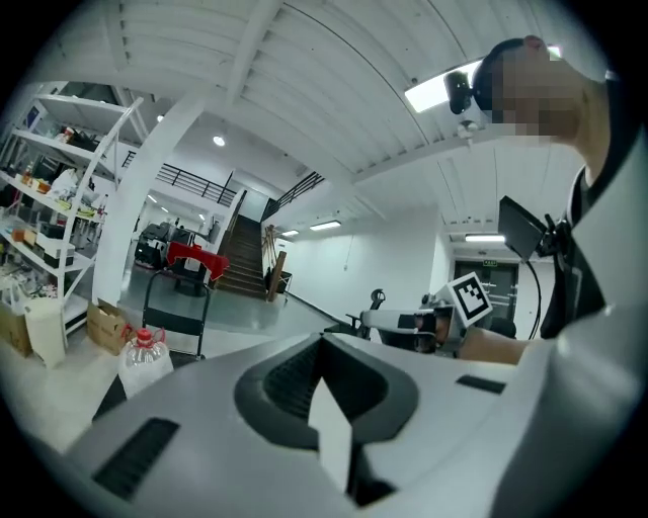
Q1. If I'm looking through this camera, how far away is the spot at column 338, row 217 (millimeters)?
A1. 3991 millimeters

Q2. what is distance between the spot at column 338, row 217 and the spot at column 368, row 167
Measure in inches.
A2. 78.5 inches

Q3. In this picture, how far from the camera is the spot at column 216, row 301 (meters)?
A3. 2.204 meters

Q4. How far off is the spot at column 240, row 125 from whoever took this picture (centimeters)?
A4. 140.2 centimeters

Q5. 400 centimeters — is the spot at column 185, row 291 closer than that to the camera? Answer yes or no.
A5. yes

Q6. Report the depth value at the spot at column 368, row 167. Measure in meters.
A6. 2.024 meters

